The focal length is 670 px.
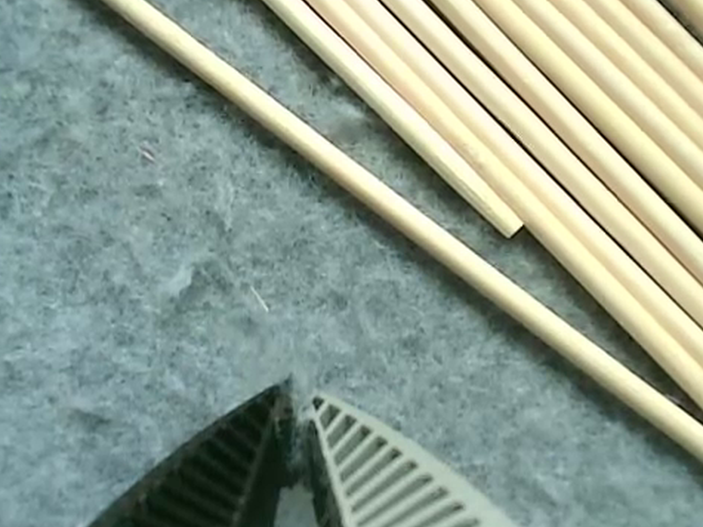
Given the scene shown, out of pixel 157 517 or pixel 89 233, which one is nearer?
pixel 157 517

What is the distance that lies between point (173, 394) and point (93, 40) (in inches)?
3.04

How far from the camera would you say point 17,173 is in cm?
14.0

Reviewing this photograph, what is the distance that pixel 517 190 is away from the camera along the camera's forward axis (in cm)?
13.6

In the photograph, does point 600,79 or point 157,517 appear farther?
point 600,79

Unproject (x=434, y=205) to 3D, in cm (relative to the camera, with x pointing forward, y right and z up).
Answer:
(14.0, 1.7, 1.2)

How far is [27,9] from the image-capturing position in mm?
146

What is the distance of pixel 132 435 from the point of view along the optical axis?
0.430 feet

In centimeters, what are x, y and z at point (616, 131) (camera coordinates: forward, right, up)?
(14.0, 5.4, 2.7)

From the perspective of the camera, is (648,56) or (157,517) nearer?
(157,517)

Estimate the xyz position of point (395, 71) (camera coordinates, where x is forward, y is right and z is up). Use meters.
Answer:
(0.141, 0.009, 0.039)

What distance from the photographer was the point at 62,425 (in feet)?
0.43

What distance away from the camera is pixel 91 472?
13.0 centimetres

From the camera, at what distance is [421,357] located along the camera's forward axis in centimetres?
13.4

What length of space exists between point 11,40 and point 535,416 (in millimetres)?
135

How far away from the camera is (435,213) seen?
139mm

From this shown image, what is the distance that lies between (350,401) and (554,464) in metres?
0.04

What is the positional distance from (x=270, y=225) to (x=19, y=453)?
6.8 cm

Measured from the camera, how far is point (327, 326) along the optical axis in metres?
0.14

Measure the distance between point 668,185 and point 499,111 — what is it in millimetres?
37

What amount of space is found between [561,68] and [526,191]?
0.03 m
